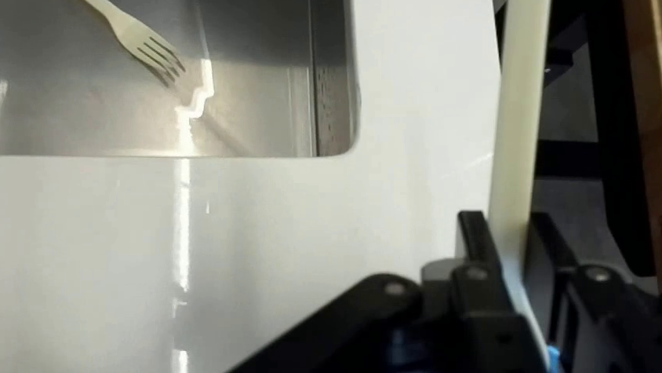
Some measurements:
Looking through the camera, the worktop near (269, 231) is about 281 mm away.
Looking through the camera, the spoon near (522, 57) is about 142 mm away.
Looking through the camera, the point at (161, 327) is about 264 mm away.
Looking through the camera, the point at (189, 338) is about 265 mm away.
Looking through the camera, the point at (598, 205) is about 1255 mm away.
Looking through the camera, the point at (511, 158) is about 149 mm away.
